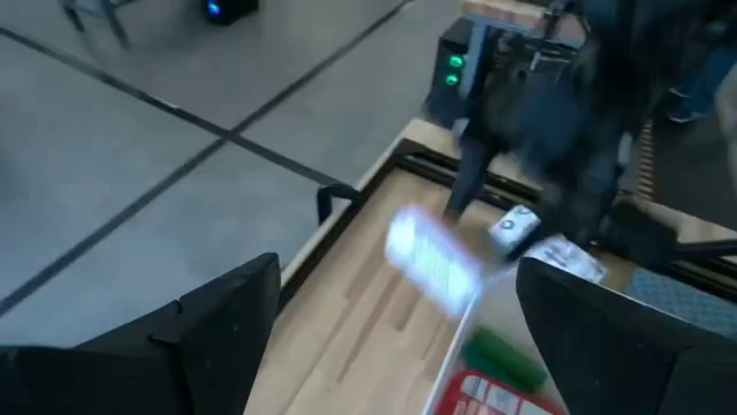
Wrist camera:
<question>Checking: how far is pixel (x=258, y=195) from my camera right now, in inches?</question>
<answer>~75.1 inches</answer>
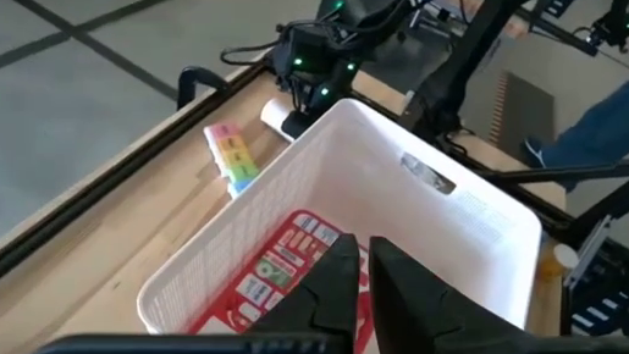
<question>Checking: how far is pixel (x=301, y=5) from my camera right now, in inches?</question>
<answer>~114.2 inches</answer>
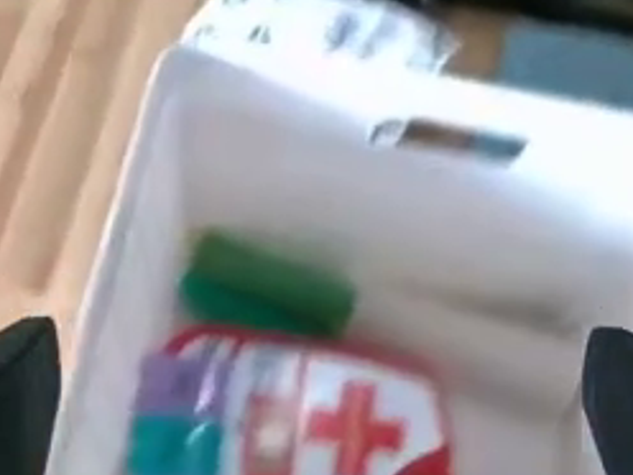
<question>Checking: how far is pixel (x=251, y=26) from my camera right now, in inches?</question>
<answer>~25.2 inches</answer>
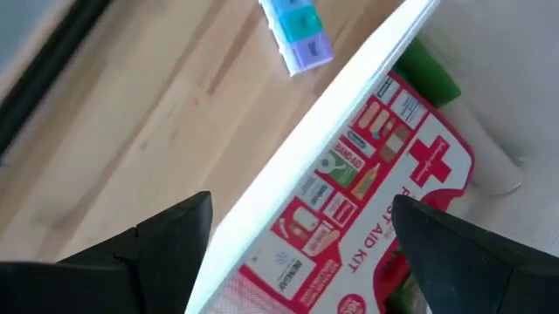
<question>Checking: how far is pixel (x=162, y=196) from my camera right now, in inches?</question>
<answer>~12.5 inches</answer>
